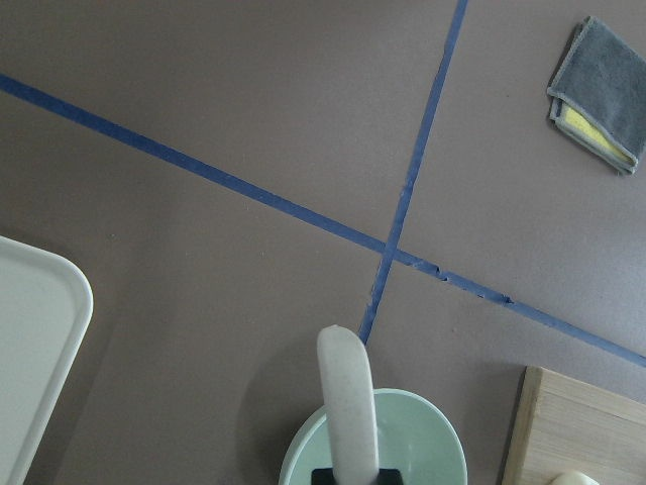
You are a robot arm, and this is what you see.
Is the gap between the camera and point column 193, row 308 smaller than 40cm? Yes
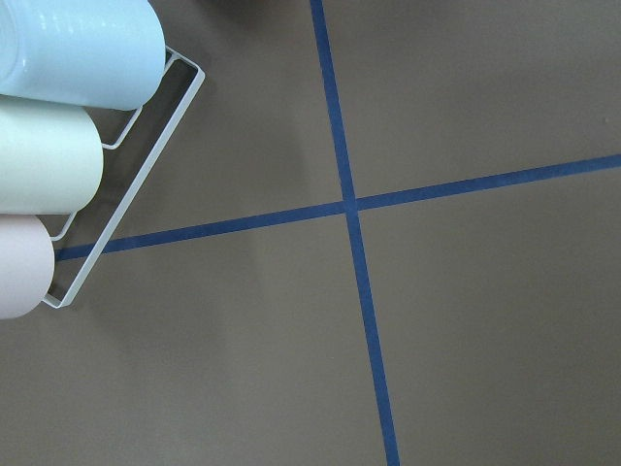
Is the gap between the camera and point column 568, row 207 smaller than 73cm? Yes
